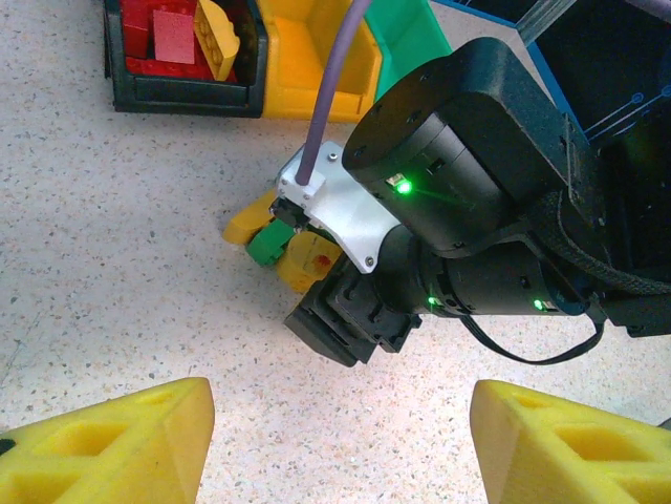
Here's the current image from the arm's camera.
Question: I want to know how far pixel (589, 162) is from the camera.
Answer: 16 centimeters

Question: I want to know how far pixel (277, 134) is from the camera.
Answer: 41 centimeters

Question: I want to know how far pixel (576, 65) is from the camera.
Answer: 78 centimeters

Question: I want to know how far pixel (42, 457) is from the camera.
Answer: 6 centimeters

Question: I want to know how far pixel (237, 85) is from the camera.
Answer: 35 centimeters

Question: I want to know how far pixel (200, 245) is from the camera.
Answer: 33 centimeters

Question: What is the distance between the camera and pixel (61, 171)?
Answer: 30 centimeters

